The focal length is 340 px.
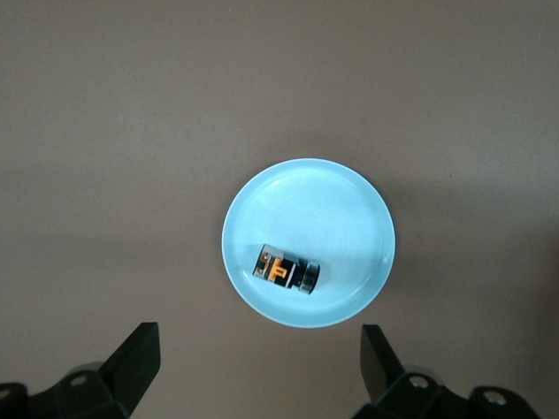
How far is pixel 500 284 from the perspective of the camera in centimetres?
38.0

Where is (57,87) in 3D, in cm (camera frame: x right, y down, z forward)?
(-25.0, -13.7, 38.4)

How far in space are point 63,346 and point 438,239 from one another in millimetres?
468

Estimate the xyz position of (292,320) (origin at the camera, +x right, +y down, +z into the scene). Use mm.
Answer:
(14, 125, 383)

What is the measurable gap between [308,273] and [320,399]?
172 mm

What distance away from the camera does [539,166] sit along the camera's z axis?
0.36 meters

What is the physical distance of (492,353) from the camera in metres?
0.39

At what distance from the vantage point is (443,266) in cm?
38.2

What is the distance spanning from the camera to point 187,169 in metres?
0.39

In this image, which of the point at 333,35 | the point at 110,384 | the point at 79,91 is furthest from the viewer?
the point at 79,91

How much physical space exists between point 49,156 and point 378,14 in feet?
1.30

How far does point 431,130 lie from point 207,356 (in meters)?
0.37

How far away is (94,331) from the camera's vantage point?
417 mm

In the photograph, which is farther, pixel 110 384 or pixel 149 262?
pixel 149 262

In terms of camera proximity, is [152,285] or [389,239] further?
[152,285]

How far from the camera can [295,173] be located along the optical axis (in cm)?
37.1

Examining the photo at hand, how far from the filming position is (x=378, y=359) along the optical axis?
12.0 cm

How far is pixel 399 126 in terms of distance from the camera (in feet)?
1.20

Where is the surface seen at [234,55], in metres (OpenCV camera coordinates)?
(-0.048, -0.166, 0.368)

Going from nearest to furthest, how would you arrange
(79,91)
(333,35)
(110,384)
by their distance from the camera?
(110,384) → (333,35) → (79,91)

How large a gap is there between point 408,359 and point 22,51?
56.0 centimetres

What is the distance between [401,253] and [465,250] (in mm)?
71

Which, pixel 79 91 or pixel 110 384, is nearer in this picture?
pixel 110 384
